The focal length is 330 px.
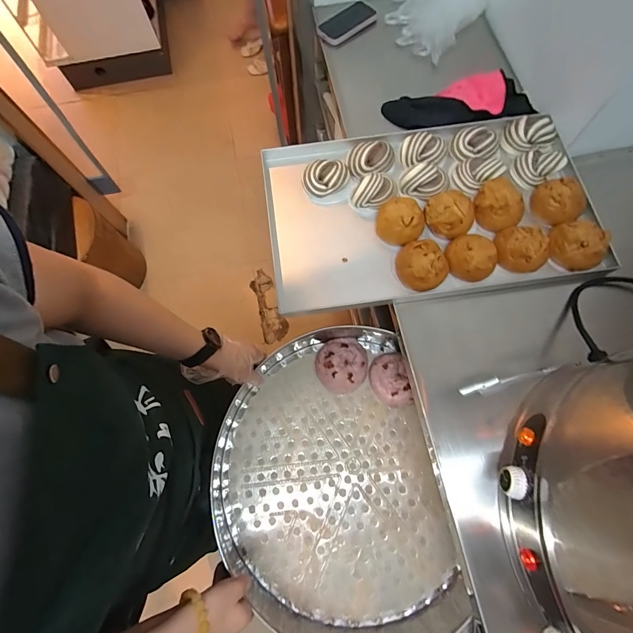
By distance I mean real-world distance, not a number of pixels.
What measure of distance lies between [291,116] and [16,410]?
4.449ft

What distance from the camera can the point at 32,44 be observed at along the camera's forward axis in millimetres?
1792

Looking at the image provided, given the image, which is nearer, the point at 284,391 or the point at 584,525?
the point at 584,525

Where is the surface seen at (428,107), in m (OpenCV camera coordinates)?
(0.243, -0.453, 0.718)

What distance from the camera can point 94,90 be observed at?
6.552ft

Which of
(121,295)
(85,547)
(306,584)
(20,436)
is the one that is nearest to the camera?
(20,436)

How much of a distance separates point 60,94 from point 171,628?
268.9 cm

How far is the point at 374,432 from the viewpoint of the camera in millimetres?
671

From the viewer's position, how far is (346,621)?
1.883ft

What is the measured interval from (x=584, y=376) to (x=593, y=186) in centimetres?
44.2

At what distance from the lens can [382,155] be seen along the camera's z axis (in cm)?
64.9

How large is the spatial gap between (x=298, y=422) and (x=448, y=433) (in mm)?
394

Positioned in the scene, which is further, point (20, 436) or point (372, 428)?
point (372, 428)

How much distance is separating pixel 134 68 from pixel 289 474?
2432 millimetres

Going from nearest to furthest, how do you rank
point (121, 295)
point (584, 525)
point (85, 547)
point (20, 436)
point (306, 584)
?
point (20, 436) → point (85, 547) → point (121, 295) → point (584, 525) → point (306, 584)

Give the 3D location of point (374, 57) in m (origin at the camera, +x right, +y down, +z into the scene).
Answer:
(0.144, -0.644, 0.826)

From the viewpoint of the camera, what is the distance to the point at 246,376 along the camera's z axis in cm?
55.4

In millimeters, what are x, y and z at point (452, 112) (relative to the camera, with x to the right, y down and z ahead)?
(291, -436, 709)

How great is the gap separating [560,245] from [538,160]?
17.3 centimetres

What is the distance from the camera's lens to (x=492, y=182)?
61.7 cm

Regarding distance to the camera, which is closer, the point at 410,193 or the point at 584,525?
the point at 584,525

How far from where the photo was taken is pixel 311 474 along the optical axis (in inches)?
25.28

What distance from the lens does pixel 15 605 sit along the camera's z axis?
0.185 m
